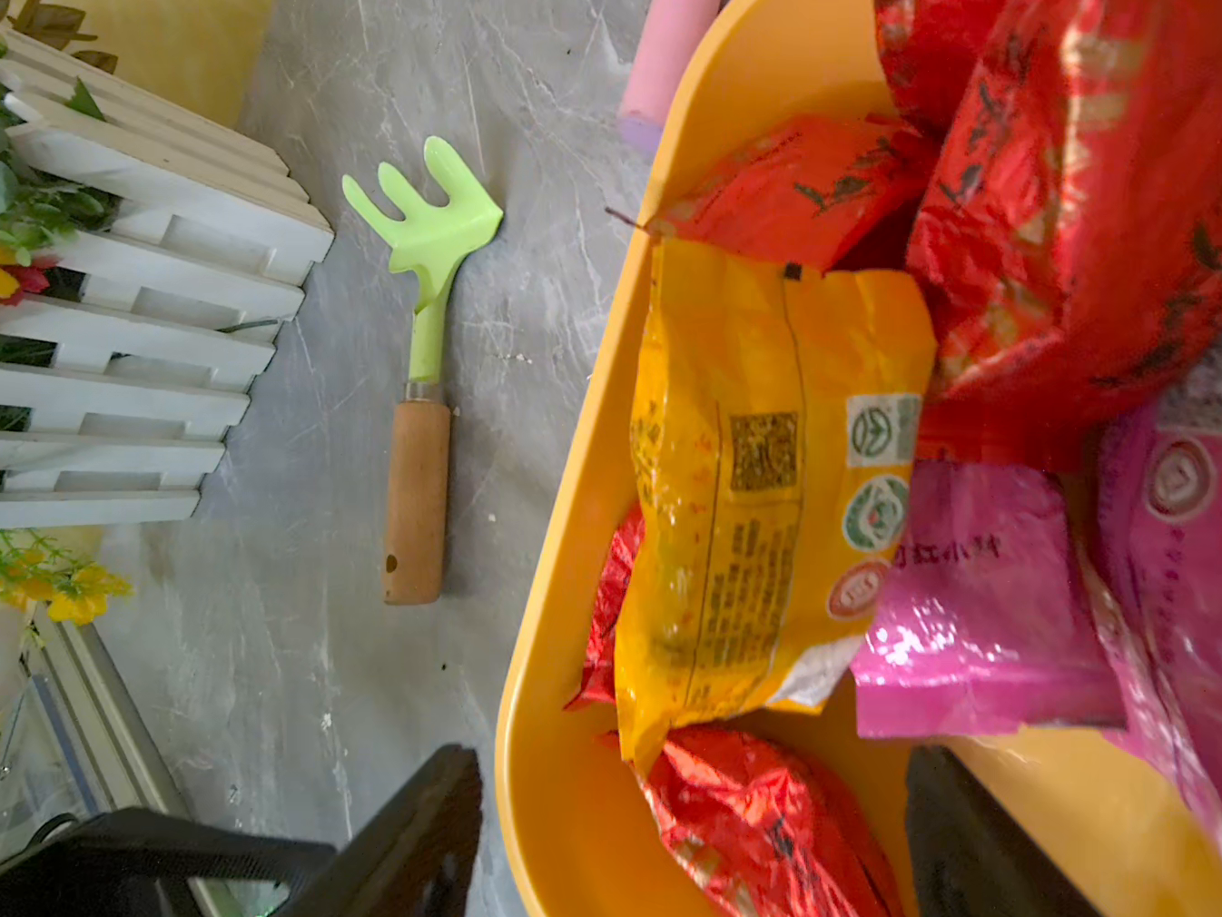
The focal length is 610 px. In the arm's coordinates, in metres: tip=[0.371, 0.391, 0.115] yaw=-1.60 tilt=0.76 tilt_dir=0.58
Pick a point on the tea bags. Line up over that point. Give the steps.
Tea bags: pixel (773, 487)
Where the gripper would land: (762, 719)
Offset right in the image ≈ 0.013 m
Offset up in the image ≈ 0.041 m
Image right, in the arm's axes = (cos(yaw), sin(yaw)) = (cos(-1.60), sin(-1.60)) = (-0.029, -1.000)
Image up, in the arm's axes = (-sin(yaw), cos(yaw)) = (1.000, -0.029)
Move = offset right × image right + offset up × image up = 0.013 × (-0.029, -1.000) + 0.041 × (1.000, -0.029) = (0.041, -0.014) m
Goal = tip + move = (0.371, 0.391) + (0.041, -0.014) = (0.412, 0.377) m
Distance to move = √(0.041² + (-0.014)²) = 0.043 m
Lined up before moving (within 0.02 m)? 0.043 ≥ 0.02, so no
